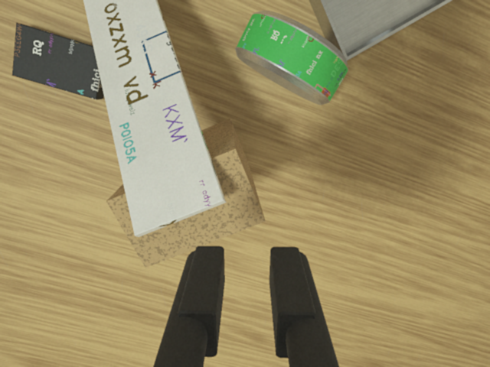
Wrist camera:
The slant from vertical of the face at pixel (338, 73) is 43 deg.
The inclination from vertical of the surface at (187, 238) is 90 deg.
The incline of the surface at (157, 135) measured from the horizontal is 39 deg.
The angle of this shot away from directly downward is 18 deg.
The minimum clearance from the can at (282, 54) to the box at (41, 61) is 4.3in.
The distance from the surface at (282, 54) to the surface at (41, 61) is 7.8in.
